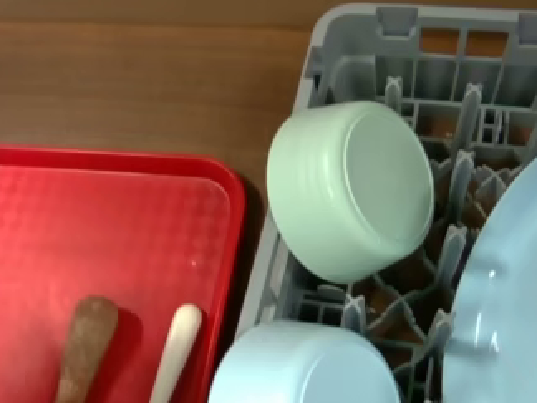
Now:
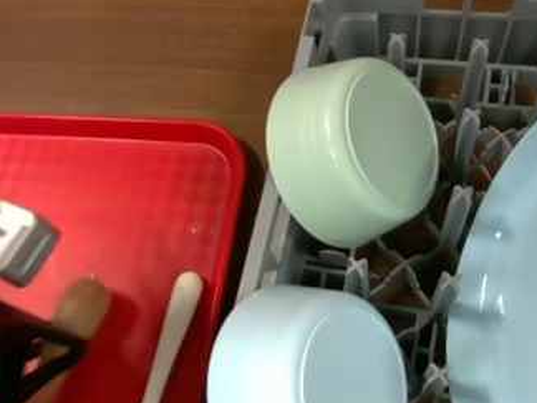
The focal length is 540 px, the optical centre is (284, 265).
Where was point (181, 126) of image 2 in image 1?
[183, 161]
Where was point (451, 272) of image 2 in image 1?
[446, 310]
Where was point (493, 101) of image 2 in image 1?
[486, 141]
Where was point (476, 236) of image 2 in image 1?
[471, 274]
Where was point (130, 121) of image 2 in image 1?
[133, 155]
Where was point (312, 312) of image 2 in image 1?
[310, 349]
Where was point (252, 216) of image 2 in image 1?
[252, 251]
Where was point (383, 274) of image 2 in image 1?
[380, 309]
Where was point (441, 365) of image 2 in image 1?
[437, 402]
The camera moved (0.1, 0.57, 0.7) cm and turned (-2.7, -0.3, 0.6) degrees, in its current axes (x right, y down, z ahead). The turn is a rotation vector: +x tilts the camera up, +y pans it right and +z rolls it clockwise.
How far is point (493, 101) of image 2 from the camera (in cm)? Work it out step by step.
In image 1: (486, 141)
Lens distortion: small
Corrected for the turn = (486, 141) rotated by (2.7, 0.3, -0.6) degrees = (490, 111)
Disparity in y = 111 − 101 = 10 px
Pixels from centre = 111 − 265 = -154 px
Depth = (focal length × move down − pixels from centre × move ahead) ÷ disparity = (540 × 0.57 − (-154) × 0.7) ÷ 10 = (307.8 − (-107.8)) ÷ 10 = 415.6 ÷ 10 = 41.6 cm
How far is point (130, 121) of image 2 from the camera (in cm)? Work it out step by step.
In image 1: (133, 155)
Lens distortion: small
Corrected for the turn = (133, 155) rotated by (2.7, 0.3, -0.6) degrees = (133, 130)
Disparity in y = 130 − 121 = 9 px, too small to triangulate
Depth ≈ 45.7 cm
